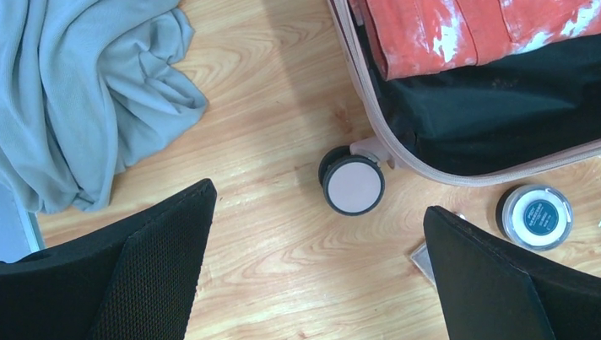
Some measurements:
depth of the surface at 554,20
Give it in cm. Approx. 31.0 cm.
Tell me how far into the scene the surface at 377,178 sits, measured from the camera. Give it in cm. Approx. 31.4 cm.
How far into the scene is the surface at 306,104, counting from the camera, in cm? Approx. 36.8 cm.
